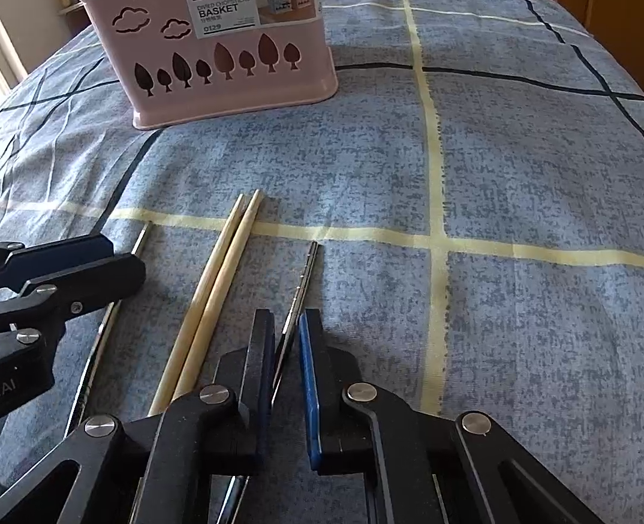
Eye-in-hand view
farther object (the cloth-covered table located at (526, 186) | the pink utensil basket located at (226, 54)):
the pink utensil basket
distance camera to the surface at (290, 424):
4.3 inches
sensor-to-surface at (529, 9) distance:
12.2 inches
depth to the surface at (123, 176):
7.5 inches
the surface at (376, 377) distance from viewpoint:
4.6 inches
